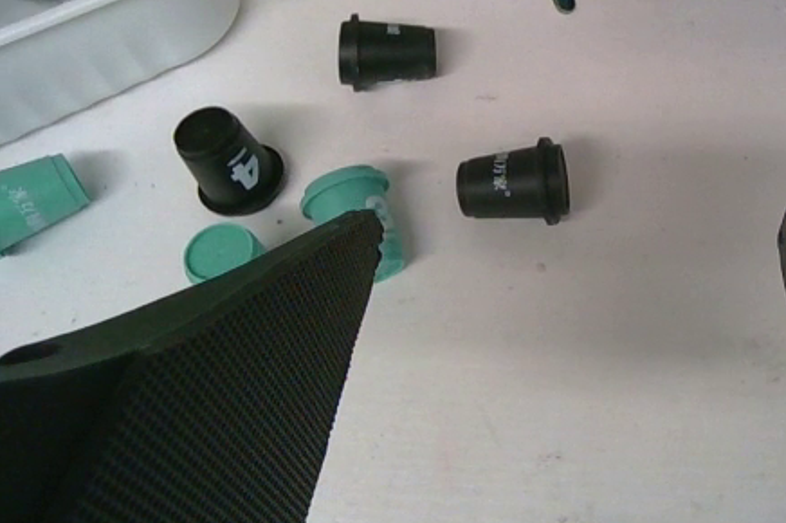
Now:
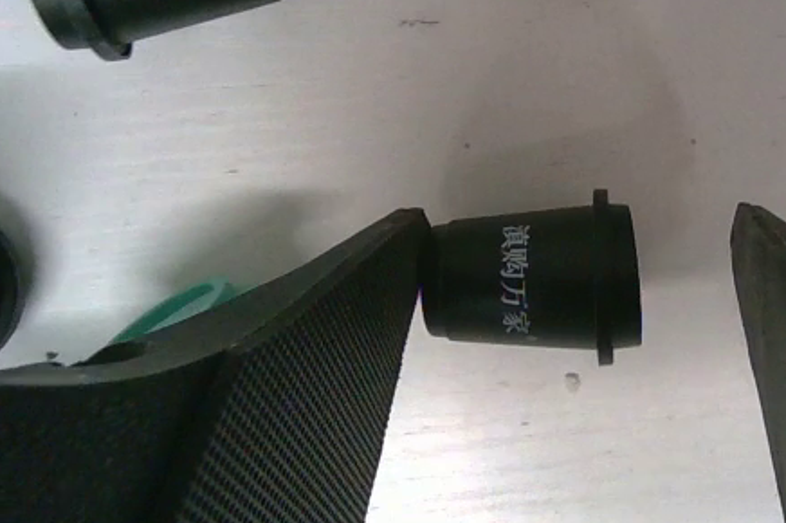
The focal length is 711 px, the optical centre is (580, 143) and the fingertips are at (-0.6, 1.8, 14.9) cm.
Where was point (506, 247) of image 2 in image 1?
[498, 163]
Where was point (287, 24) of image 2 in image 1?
[427, 92]
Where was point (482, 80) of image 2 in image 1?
[511, 122]
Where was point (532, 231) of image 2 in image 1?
[509, 156]
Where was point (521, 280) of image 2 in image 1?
[503, 174]
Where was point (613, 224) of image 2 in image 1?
[551, 153]
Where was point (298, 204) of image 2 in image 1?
[412, 165]
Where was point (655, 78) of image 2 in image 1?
[599, 126]
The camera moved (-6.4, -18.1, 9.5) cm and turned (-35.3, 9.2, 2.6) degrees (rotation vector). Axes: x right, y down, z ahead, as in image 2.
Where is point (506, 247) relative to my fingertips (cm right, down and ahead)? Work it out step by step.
Match in image 1: (498, 163)
Lens distortion: small
With the camera's turn undone = (498, 163) rotated by (35.3, -9.2, -2.6) degrees = (335, -333)
Shift in y = -333 - 247 = -580 px
Pixels from centre = -333 - 143 = -476 px
Depth = (focal length * move down - pixels from centre * move ahead) / shift = (711 * (-18.1) - (-476) * 9.5) / (-580) = (-12869.1 - (-4522)) / (-580) = -8347.1 / (-580) = 14.4 cm
Right of the camera = (x - centre x) * depth / focal length = (506 - 580) * 14.4 / 711 = -1.5 cm
Down from the camera = (y - centre y) * depth / focal length = (247 - 143) * 14.4 / 711 = 2.1 cm
Offset = (right, down, depth) - fingertips = (-1.5, 2.1, 14.4) - (-0.6, 1.8, 14.9) = (-0.9, 0.3, -0.5) cm
Between the fingers? yes
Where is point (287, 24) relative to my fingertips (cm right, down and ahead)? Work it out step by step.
Match in image 1: (427, 92)
Lens distortion: small
With the camera's turn undone = (427, 92) rotated by (35.3, -9.2, -2.6) degrees = (216, -449)
Shift in y = -449 - 24 = -473 px
Pixels from centre = -449 - 143 = -592 px
Depth = (focal length * move down - pixels from centre * move ahead) / shift = (711 * (-18.1) - (-592) * 9.5) / (-473) = (-12869.1 - (-5624)) / (-473) = -7245.1 / (-473) = 15.3 cm
Right of the camera = (x - centre x) * depth / focal length = (287 - 580) * 15.3 / 711 = -6.3 cm
Down from the camera = (y - centre y) * depth / focal length = (24 - 143) * 15.3 / 711 = -2.6 cm
Offset = (right, down, depth) - fingertips = (-6.3, -2.6, 15.3) - (-0.6, 1.8, 14.9) = (-5.7, -4.4, 0.4) cm
Between the fingers? no
